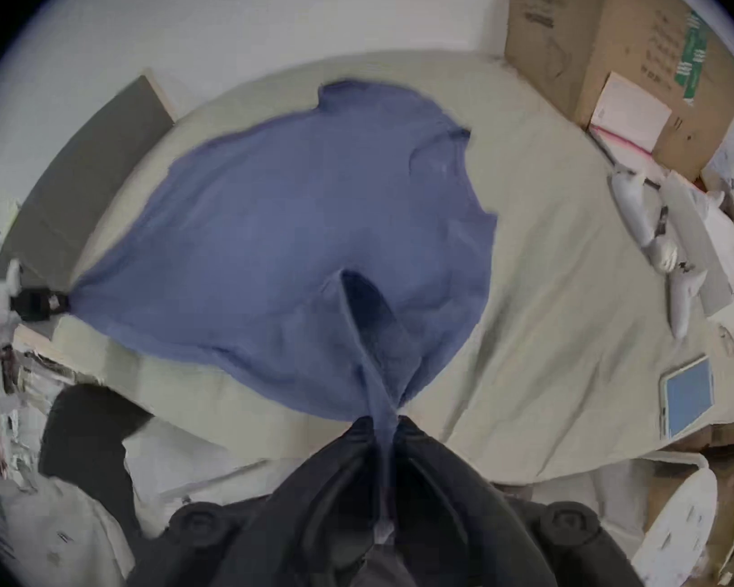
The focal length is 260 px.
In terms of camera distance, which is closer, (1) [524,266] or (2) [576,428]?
(2) [576,428]

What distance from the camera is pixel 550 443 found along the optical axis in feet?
0.53

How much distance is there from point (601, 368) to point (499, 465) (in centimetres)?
14.2

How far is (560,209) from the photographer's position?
25.6 centimetres

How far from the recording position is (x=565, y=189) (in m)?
0.27

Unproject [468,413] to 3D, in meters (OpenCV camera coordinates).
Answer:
(0.083, 0.097, 0.184)

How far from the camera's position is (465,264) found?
243mm

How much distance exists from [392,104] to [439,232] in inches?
11.95

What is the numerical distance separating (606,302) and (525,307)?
0.11m

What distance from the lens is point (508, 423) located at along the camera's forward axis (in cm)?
17.5

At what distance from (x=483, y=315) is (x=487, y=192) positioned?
0.17m

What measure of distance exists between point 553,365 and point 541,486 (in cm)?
11.6

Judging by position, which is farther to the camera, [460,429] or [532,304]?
[532,304]

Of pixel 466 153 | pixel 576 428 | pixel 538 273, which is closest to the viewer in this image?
pixel 576 428

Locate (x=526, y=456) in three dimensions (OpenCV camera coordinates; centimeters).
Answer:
(13.7, 13.9, 16.1)

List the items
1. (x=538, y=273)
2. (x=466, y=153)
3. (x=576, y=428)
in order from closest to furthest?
(x=576, y=428) → (x=538, y=273) → (x=466, y=153)

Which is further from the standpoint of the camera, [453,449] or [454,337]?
[454,337]

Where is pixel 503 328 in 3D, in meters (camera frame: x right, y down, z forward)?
(0.123, 0.030, 0.208)

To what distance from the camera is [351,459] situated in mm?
72

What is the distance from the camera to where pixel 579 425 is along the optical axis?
160 mm

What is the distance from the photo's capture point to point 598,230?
237 mm

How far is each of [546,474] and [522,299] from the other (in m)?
0.17

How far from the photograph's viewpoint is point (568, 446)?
156mm
